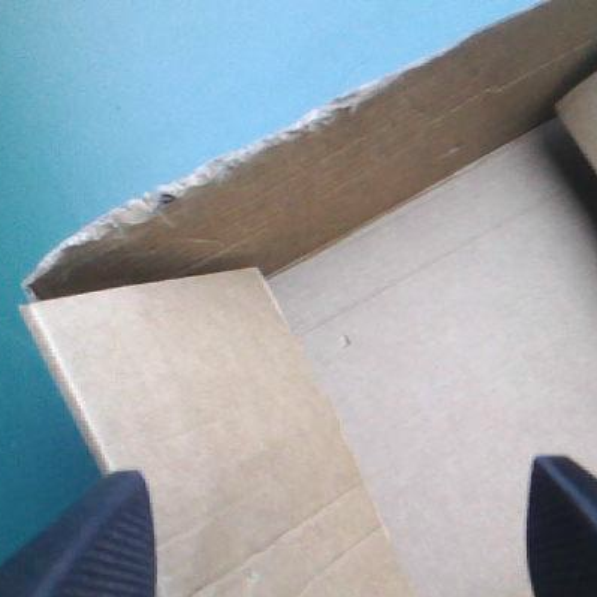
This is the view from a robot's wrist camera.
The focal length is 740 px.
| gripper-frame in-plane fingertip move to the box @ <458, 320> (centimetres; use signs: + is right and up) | +5.6, -4.2 |
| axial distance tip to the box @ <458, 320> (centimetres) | 20.2 |
